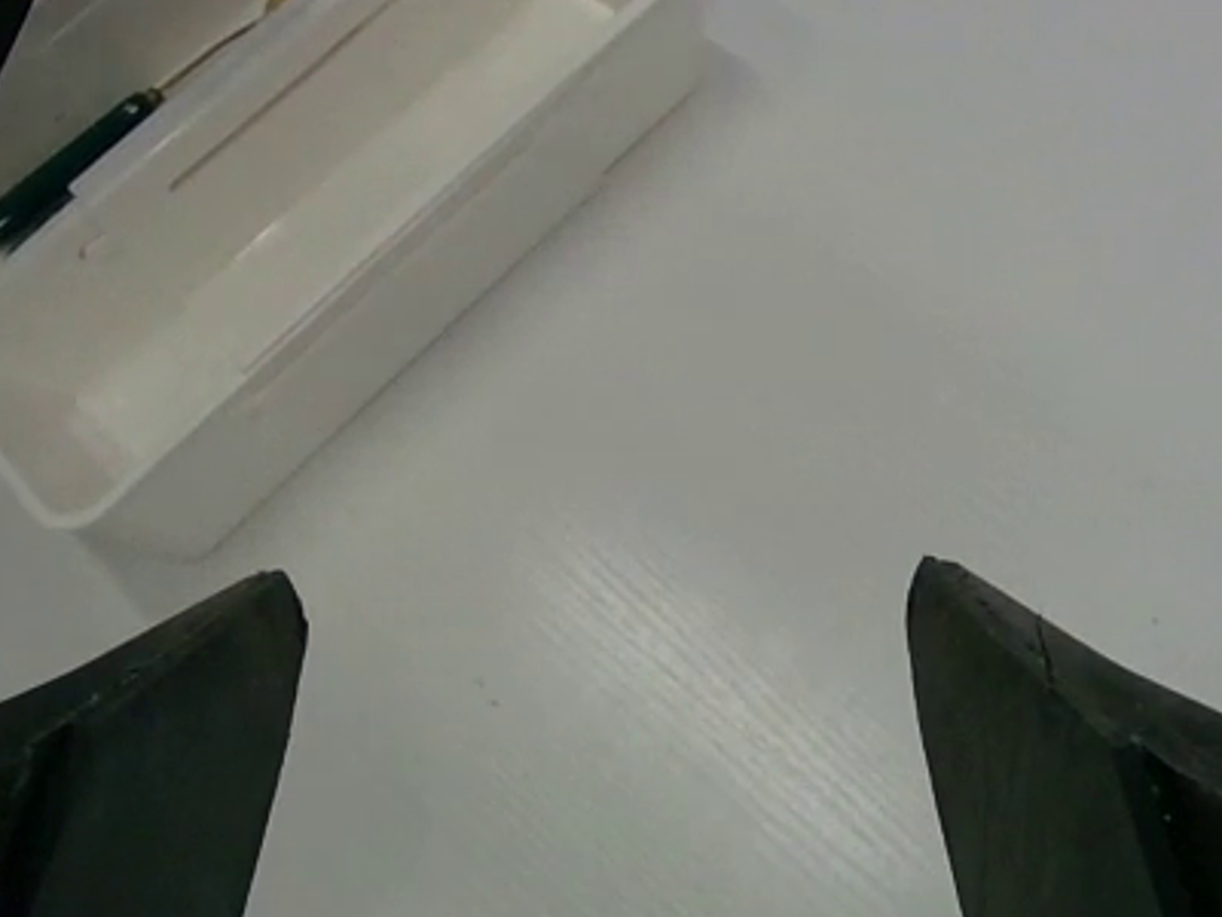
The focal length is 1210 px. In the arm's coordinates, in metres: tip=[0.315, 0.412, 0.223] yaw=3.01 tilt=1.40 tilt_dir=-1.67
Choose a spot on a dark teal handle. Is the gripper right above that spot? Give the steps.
Dark teal handle: pixel (16, 200)
Going straight down, the gripper lands at: (767, 873)
Gap right in the image: about -0.265 m
Gap up in the image: about 0.247 m
Image right, in the arm's axes = (cos(yaw), sin(yaw)) = (cos(3.01), sin(3.01)) = (-0.991, 0.131)
Image up, in the arm's axes = (-sin(yaw), cos(yaw)) = (-0.131, -0.991)
Move = gap right * image right + gap up * image up = -0.265 * (-0.991, 0.131) + 0.247 * (-0.131, -0.991) = (0.230, -0.279) m
Goal = tip + move = (0.315, 0.412) + (0.230, -0.279) = (0.545, 0.133) m
Distance to move = sqrt(0.230^2 + (-0.279)^2) = 0.362 m
Lined up (within 0.02 m)? 0.362 >= 0.02, so no
